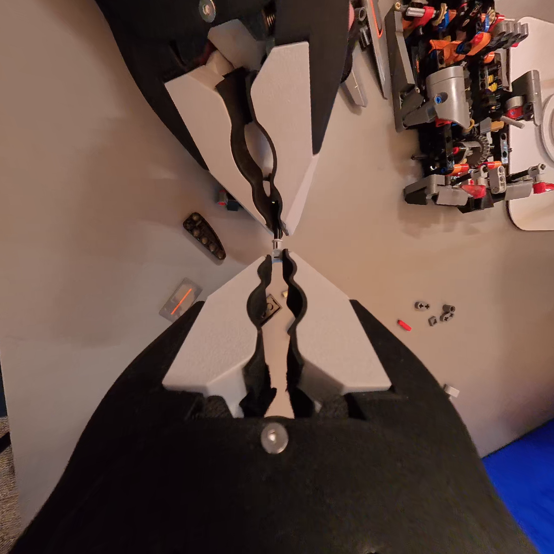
Does pixel <78, 176> fall at a range of less than 9.5 cm from the camera? Answer in JSON.
Answer: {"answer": false}
How far does pixel <231, 208> lie from the point of view of this shot? In cm, please. Answer in JSON.
Answer: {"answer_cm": 18.1}
Work out how far pixel <78, 176> is from pixel <68, 317>. In cm, please. Answer in JSON.
Answer: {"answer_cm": 9.8}
